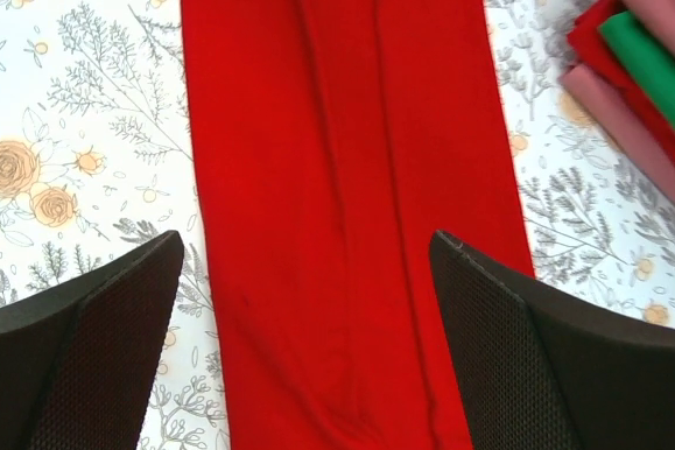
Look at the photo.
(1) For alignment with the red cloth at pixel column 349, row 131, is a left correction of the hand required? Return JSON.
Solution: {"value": false}
